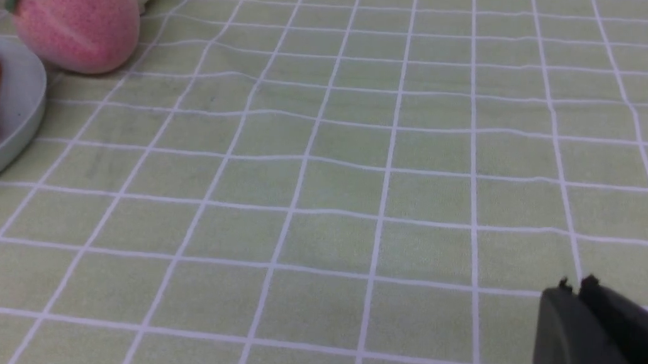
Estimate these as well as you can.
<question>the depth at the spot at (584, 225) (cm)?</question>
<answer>27.8</answer>
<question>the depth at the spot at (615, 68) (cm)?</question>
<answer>37.6</answer>
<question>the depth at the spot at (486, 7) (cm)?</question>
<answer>45.0</answer>
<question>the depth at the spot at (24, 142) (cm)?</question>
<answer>34.3</answer>
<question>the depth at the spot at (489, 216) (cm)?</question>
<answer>28.8</answer>
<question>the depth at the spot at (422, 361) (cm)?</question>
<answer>23.3</answer>
